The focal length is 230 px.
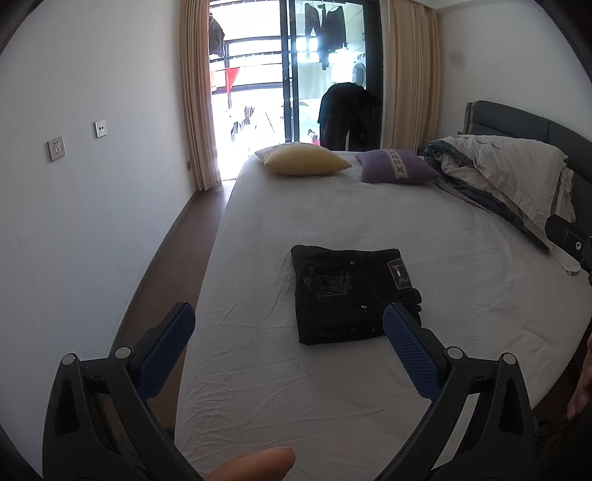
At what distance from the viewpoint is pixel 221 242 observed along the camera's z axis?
21.19 inches

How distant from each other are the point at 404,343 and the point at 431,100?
2.779 m

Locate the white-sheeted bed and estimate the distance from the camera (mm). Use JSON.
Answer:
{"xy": [370, 207], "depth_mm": 748}

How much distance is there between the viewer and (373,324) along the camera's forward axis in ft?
1.047

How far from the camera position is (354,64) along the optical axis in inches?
92.95

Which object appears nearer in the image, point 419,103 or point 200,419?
point 200,419

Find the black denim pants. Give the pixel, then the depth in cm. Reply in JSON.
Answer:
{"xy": [352, 292], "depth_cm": 36.6}

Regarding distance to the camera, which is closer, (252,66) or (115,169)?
(115,169)

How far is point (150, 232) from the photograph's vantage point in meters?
1.626

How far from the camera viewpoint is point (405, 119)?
6.583 feet

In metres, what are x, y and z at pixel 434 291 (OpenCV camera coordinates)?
(0.304, 0.107, 0.406)

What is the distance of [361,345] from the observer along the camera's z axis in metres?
0.314

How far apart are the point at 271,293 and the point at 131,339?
50.18 inches

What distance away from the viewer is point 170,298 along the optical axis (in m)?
1.399

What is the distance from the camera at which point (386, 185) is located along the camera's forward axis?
3.168 feet

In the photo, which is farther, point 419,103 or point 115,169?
point 419,103

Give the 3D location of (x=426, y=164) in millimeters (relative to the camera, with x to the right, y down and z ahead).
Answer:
(683, -379, 959)

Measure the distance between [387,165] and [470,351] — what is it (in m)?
0.923

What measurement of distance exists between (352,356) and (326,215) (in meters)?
0.461
